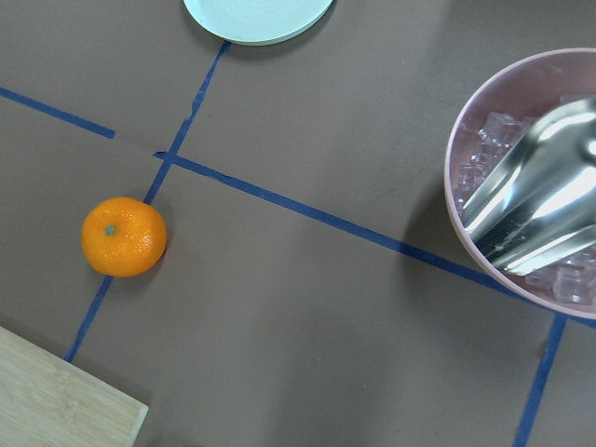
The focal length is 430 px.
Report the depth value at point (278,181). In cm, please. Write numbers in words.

Forty-three centimetres.

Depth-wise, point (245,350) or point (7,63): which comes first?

Point (245,350).

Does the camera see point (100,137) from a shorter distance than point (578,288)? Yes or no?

No.

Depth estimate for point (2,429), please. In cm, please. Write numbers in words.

Forty-one centimetres.

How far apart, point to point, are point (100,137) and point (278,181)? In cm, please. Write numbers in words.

Twenty-one centimetres.

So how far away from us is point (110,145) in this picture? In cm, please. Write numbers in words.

Forty-seven centimetres.

